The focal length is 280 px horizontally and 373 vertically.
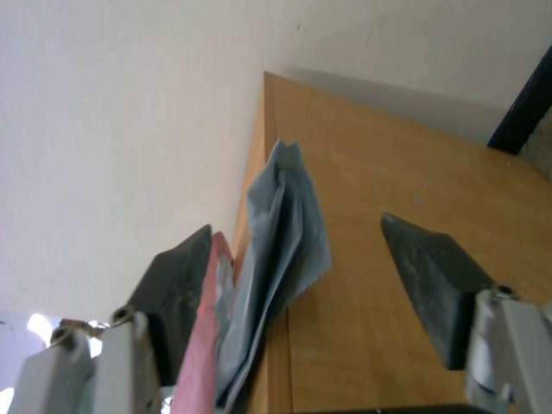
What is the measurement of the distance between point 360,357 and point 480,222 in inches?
8.64

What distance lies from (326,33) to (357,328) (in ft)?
0.97

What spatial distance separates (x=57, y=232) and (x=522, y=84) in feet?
2.54

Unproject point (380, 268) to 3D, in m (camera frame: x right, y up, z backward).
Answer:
(0.077, -0.034, -0.212)

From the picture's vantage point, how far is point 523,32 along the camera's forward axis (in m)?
0.39

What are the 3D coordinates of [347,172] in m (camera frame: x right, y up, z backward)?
(0.069, 0.027, -0.283)

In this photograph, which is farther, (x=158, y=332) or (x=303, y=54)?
(x=303, y=54)

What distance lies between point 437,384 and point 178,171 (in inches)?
15.55

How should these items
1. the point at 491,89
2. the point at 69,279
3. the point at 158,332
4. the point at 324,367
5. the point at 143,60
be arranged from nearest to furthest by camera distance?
the point at 158,332 → the point at 324,367 → the point at 143,60 → the point at 491,89 → the point at 69,279

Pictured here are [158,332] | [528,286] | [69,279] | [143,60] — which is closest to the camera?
[158,332]

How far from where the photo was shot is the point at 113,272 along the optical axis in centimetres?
54.5

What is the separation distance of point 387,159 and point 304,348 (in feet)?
0.74

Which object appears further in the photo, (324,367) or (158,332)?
(324,367)

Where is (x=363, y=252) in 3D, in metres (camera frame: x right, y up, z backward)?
(0.066, -0.026, -0.217)

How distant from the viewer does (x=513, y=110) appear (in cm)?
44.5

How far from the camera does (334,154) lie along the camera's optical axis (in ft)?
0.98

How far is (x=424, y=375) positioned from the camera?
0.548ft

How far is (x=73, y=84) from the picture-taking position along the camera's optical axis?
1.207 ft

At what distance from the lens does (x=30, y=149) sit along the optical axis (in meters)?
0.41

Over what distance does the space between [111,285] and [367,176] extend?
0.53 meters

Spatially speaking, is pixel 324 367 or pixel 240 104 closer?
pixel 324 367

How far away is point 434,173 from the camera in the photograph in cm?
33.9

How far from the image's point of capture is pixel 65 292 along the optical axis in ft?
1.84
